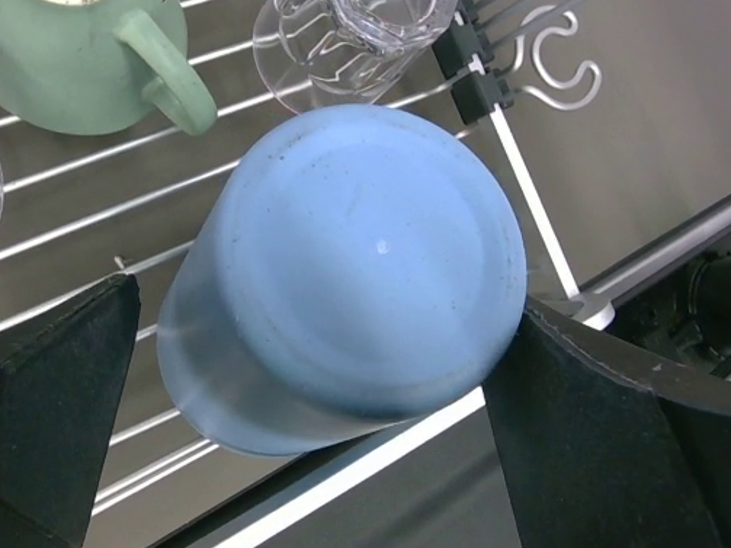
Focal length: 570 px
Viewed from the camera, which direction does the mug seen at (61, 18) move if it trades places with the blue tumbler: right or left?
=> right
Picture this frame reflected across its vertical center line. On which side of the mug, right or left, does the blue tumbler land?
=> left
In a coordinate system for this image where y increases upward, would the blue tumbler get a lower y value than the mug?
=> yes
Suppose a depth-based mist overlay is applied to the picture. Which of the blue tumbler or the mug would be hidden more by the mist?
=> the mug
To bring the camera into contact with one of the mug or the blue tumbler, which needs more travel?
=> the mug
